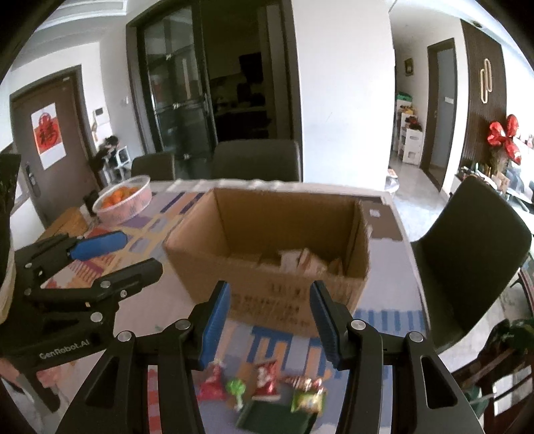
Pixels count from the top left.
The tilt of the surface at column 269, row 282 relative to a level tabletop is 88 deg.
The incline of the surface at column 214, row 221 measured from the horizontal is 89 deg.
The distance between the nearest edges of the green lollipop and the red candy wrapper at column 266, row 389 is 12 mm.
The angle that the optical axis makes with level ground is 34 deg.
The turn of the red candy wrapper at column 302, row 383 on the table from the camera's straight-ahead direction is 78 deg.
